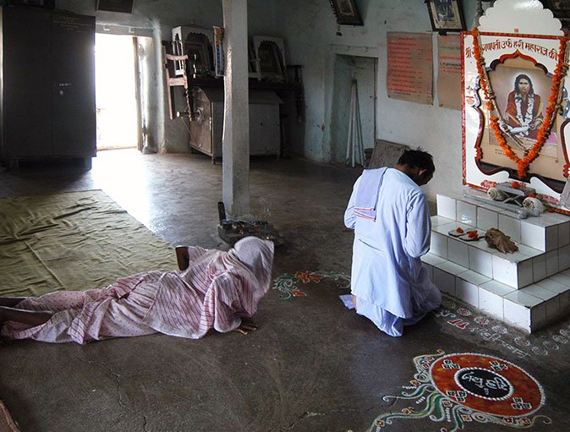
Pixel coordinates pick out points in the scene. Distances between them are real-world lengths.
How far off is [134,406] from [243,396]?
66cm

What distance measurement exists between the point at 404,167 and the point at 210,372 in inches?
79.0

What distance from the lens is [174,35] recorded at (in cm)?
1191

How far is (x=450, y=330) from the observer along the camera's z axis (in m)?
4.69

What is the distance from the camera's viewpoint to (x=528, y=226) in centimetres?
518

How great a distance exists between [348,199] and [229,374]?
5.12m

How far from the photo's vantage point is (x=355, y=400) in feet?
12.3

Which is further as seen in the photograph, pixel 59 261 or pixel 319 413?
pixel 59 261

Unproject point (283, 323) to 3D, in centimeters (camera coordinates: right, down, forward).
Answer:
(-1, 84, 481)

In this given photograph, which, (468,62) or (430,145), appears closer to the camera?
(468,62)

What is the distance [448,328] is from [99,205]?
5232 mm

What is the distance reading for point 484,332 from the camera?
182 inches

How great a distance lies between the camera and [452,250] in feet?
18.0

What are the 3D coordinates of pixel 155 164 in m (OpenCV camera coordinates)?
(-2.43, -0.96, 11.50)

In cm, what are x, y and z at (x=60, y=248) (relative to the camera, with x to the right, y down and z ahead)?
(-239, 34, 655)

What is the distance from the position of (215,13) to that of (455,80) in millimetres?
6214

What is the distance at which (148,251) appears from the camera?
254 inches

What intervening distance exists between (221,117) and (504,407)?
337 inches

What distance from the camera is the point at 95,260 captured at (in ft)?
20.3

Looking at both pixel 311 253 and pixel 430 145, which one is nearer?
pixel 311 253

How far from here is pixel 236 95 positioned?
22.6 ft

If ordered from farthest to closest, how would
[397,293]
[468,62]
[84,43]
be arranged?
[84,43] > [468,62] > [397,293]

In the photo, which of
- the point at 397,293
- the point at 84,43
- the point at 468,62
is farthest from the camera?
the point at 84,43
